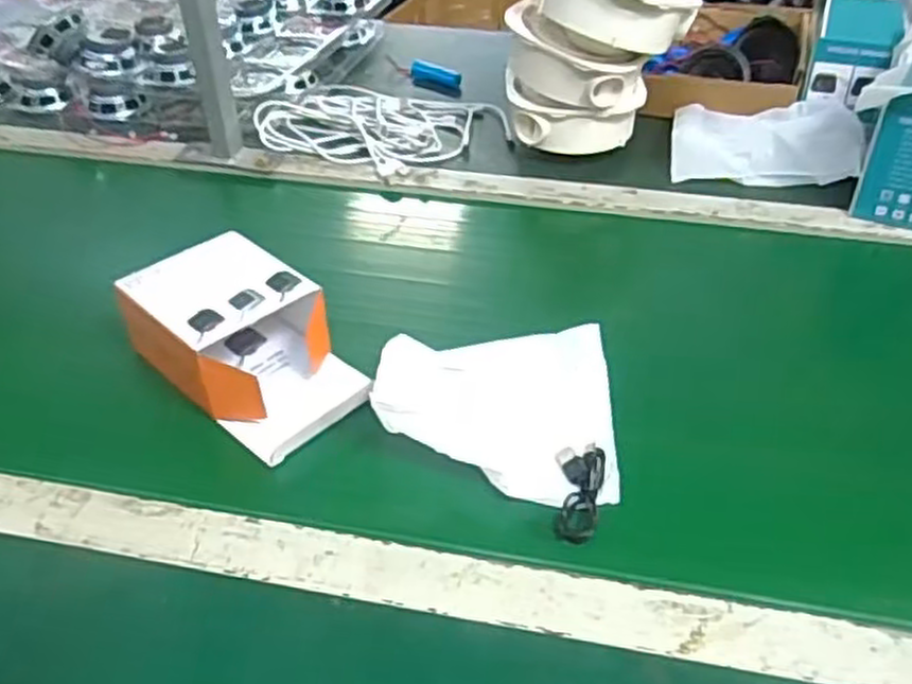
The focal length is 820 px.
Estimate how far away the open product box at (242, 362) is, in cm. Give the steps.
Opposite edges: (180, 252), (313, 437)
True size ≈ 15.8 cm
Apparent size = √((313 - 180)² + (437 - 252)²) = 228 px
Depth = focal length · true size / apparent size = 820 · 15.8 / 228 = 56.8 cm
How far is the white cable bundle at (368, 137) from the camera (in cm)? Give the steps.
Opposite edges: (254, 108), (512, 142)
True size ≈ 28.0 cm
Apparent size = √((512 - 254)² + (142 - 108)²) = 260 px
Depth = focal length · true size / apparent size = 820 · 28.0 / 260 = 88.3 cm
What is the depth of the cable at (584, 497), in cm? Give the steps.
Opposite edges: (586, 448), (579, 544)
True size ≈ 5.9 cm
Apparent size = √((586 - 579)² + (544 - 448)²) = 96 px
Depth = focal length · true size / apparent size = 820 · 5.9 / 96 = 50.4 cm
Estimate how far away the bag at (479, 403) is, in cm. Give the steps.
Opposite edges: (375, 414), (612, 414)
True size ≈ 15.7 cm
Apparent size = 612 - 375 = 237 px
Depth = focal length · true size / apparent size = 820 · 15.7 / 237 = 54.3 cm
